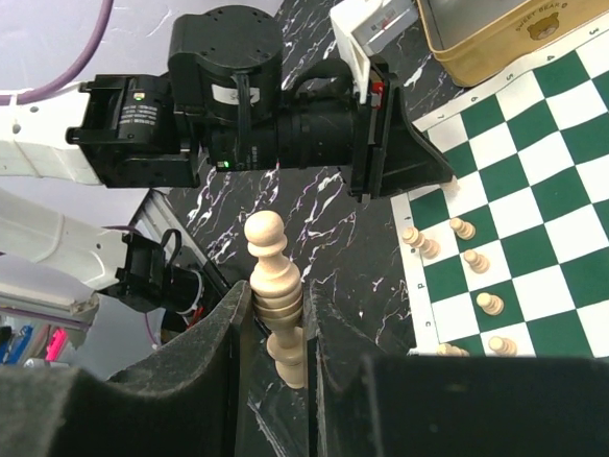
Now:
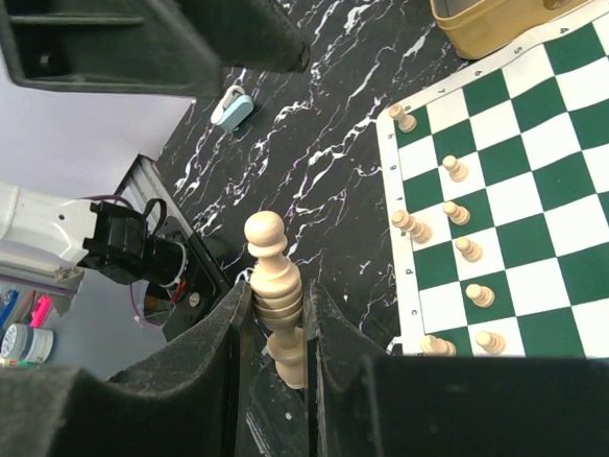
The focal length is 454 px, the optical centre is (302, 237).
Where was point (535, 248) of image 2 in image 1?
[538, 257]
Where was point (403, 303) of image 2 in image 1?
[416, 315]
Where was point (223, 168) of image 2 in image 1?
[235, 198]
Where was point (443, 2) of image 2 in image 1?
[438, 37]
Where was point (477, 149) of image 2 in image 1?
[477, 169]
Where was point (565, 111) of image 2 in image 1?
[557, 130]
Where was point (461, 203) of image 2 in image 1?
[466, 219]
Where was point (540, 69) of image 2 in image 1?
[531, 93]
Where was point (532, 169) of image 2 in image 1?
[530, 184]
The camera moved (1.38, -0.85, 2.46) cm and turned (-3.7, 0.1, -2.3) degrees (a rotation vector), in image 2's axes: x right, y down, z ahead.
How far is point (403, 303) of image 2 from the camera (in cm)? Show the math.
In image 1: (416, 315)
Lens distortion: small
With the camera's turn undone = (416, 315) rotated by (3.7, -0.1, 2.3) degrees = (412, 290)
Shift in y = 290 - 303 = -13 px
Pixels from centre = 290 - 237 = 53 px
Depth = (focal length · move down - pixels from centre · move ahead) / shift = (454 · (-0.85) - 53 · 2.46) / (-13) = (-385.9 - 130.38) / (-13) = -516.28 / (-13) = 39.7 cm
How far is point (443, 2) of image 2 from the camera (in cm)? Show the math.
In image 1: (438, 37)
Lens distortion: small
With the camera's turn undone = (438, 37) rotated by (3.7, -0.1, 2.3) degrees = (450, 7)
Shift in x = 450 - 443 = 7 px, too small to triangulate
Depth ≈ 43.3 cm
